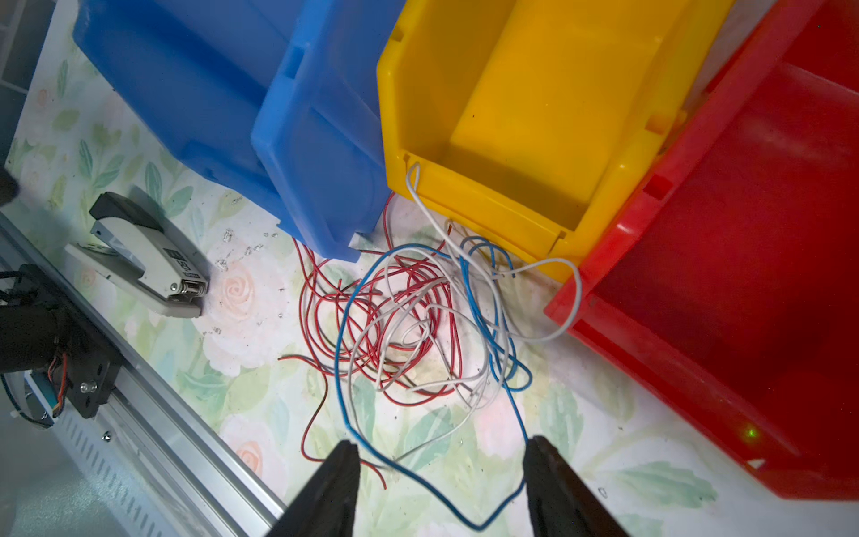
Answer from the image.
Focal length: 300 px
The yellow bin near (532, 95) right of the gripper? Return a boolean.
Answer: true
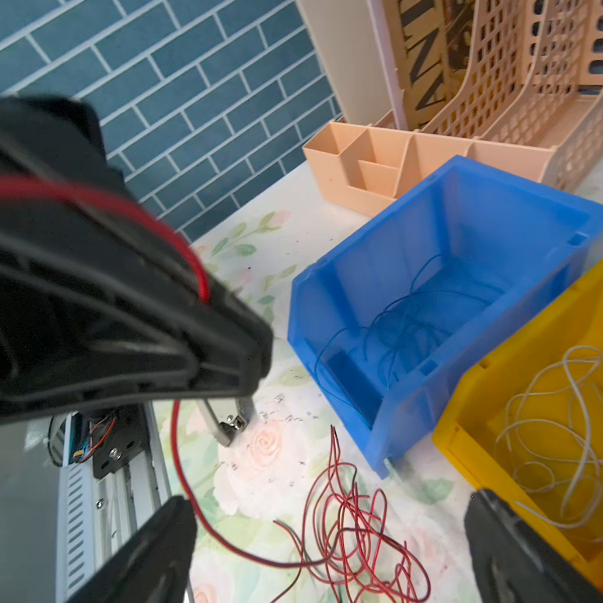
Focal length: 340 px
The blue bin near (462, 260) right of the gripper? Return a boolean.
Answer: true
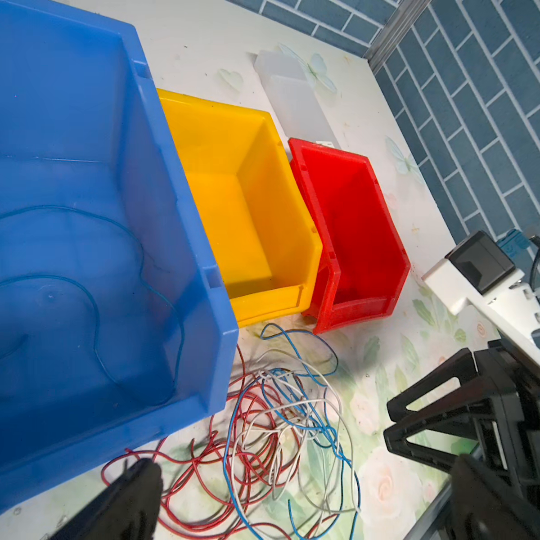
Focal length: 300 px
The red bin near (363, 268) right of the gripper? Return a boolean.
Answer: true
